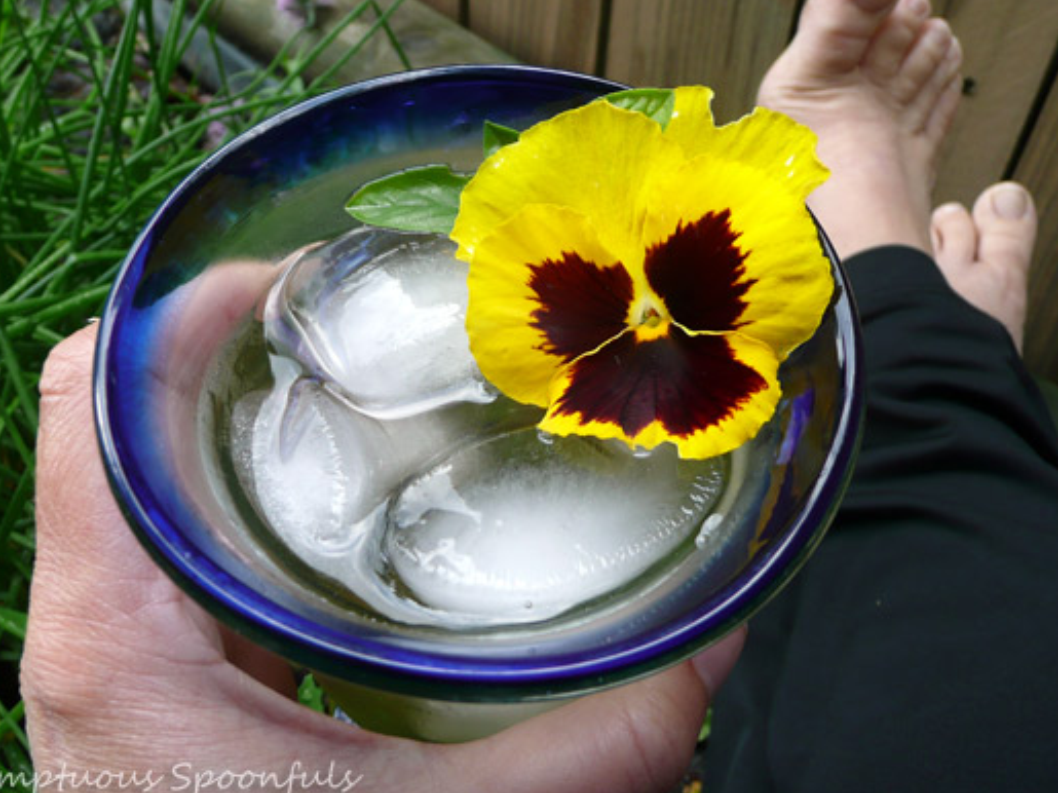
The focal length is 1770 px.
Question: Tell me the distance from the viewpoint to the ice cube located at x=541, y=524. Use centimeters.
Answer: ~28.1cm.

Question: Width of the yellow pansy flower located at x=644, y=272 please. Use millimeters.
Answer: ~55mm.

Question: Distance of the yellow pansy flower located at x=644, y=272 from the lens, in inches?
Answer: ~10.7in.

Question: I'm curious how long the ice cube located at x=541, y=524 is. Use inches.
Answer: ~2.1in.

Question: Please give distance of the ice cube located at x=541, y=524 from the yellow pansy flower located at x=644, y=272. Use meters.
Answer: ~0.043m.

